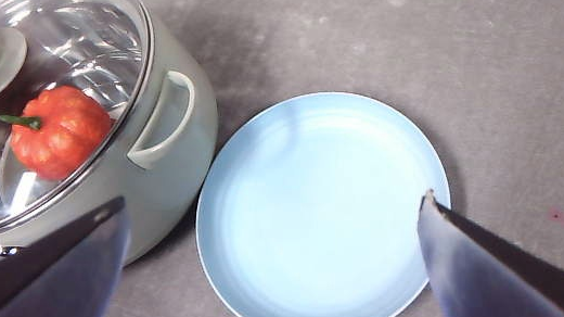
Straight-line range from the fingertips to the plate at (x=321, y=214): 26.9 centimeters.
The left-right offset of the lid with respect to the end effector is 18.3 centimeters to the left.
The arm's lateral step to align the jaws with the orange-red pumpkin is 17.2 centimeters to the left.
